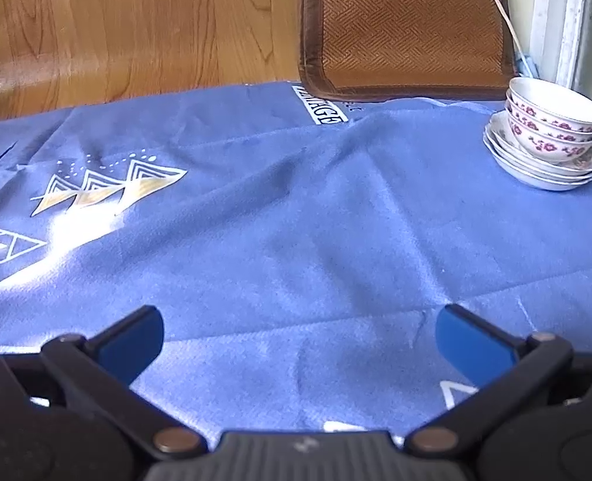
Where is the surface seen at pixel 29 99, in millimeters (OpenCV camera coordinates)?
(-430, -216, 577)

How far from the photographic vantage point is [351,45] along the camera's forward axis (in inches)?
24.24

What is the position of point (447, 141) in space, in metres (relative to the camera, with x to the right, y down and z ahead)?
(0.145, -0.092, 0.389)

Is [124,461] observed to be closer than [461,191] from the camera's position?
Yes

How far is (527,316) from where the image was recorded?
0.23 meters

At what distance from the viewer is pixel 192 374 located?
0.21 m

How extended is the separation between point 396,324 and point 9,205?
1.096 feet

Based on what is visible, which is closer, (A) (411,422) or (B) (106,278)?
(A) (411,422)

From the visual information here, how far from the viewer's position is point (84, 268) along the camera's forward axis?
251 mm

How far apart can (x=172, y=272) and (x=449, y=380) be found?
0.17 meters

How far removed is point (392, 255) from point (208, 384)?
5.53 inches

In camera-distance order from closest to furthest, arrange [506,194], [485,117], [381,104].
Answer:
[506,194], [485,117], [381,104]

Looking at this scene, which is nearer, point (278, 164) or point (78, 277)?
point (78, 277)

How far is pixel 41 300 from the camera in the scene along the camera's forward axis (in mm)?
231

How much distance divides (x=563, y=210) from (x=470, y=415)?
12.26 inches

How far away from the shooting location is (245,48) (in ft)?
2.06

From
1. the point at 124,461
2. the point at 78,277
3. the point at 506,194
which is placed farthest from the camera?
the point at 506,194

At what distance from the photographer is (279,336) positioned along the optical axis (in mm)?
226

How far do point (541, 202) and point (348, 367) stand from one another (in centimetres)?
22.2

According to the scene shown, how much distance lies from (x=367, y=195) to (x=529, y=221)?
12.8 centimetres

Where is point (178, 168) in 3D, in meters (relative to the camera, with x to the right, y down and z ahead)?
(-0.105, -0.063, 0.372)

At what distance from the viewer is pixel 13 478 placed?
0.141 ft

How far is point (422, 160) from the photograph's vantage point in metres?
0.36
